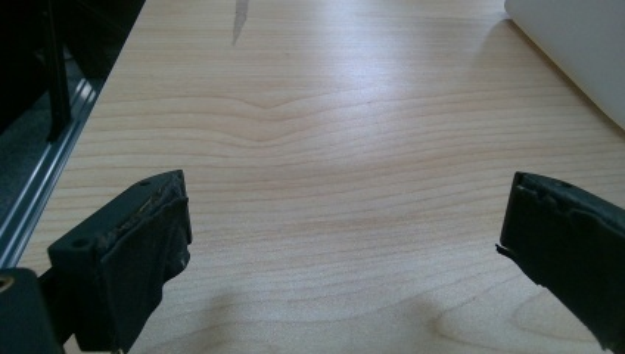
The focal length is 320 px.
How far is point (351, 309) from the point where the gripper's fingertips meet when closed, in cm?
3.8

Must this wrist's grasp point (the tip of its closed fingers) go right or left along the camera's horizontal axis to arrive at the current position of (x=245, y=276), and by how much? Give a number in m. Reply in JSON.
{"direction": "left", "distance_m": 0.034}

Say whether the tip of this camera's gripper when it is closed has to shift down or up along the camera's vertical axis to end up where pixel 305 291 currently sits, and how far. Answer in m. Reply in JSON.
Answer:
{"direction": "down", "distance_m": 0.033}

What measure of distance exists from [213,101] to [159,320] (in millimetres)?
113

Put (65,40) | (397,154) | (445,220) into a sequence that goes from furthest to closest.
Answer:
(65,40) → (397,154) → (445,220)

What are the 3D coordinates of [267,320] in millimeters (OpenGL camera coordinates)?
(-15, -48, -106)

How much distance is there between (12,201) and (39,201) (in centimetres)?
5.2

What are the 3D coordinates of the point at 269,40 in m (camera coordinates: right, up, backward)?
(-0.029, 0.092, -0.215)

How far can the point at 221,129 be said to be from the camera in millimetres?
161

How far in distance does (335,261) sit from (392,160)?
0.059 meters

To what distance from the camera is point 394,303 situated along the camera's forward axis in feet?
0.365

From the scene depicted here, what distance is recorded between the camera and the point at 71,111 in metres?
0.831

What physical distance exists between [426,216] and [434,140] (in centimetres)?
4.6

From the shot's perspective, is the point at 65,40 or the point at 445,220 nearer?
the point at 445,220

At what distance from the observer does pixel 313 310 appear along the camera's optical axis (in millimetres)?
109

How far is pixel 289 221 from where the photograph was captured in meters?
0.130

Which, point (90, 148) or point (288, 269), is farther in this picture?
point (90, 148)

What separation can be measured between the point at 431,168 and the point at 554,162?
2.49 inches

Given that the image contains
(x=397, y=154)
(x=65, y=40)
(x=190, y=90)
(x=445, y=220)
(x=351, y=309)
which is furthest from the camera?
(x=65, y=40)

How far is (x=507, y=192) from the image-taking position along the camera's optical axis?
5.64 inches

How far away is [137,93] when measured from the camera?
176 mm

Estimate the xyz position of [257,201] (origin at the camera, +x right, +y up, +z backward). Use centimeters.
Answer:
(-2.3, -1.0, -13.5)

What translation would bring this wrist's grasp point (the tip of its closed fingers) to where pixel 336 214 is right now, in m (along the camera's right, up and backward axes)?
(0.000, -0.008, -0.019)

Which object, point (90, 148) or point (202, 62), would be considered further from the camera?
point (202, 62)

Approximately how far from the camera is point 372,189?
14.1 cm

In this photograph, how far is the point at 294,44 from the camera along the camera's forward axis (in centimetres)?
21.3

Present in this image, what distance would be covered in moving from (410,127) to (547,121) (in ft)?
0.258
